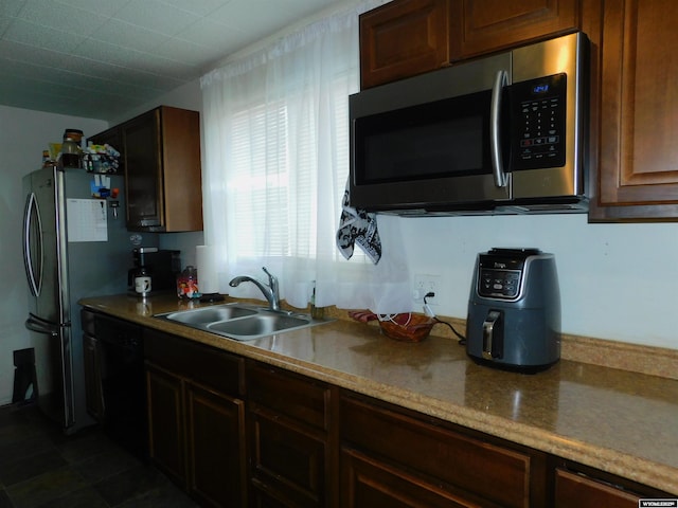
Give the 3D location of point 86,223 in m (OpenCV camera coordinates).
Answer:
(-1.68, -0.20, 2.83)

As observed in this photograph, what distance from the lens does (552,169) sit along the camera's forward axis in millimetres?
1008

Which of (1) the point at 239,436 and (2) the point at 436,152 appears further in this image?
(1) the point at 239,436

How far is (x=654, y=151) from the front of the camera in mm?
958

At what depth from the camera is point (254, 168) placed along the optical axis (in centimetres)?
237

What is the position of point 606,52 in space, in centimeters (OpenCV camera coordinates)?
(63, -48, 101)

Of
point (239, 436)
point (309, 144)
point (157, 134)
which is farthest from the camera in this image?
point (157, 134)

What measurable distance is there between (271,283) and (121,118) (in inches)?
103

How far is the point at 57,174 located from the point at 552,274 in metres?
2.85

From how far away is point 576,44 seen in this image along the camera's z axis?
985 millimetres

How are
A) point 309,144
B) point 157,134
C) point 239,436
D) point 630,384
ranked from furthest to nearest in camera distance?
point 157,134
point 309,144
point 239,436
point 630,384

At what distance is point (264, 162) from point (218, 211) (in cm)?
47

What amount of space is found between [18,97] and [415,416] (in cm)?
373

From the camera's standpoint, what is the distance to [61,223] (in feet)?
8.87

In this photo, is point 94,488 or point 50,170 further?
point 50,170

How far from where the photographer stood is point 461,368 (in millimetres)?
1308

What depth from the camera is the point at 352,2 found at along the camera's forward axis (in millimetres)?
1929

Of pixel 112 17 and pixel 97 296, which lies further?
pixel 97 296

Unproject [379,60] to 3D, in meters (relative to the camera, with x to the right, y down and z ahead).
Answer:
(0.14, -0.65, 1.44)

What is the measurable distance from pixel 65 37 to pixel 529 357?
2676 millimetres

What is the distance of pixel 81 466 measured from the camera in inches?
95.7

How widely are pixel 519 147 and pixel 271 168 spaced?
1440 millimetres

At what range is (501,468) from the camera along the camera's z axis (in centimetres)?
96
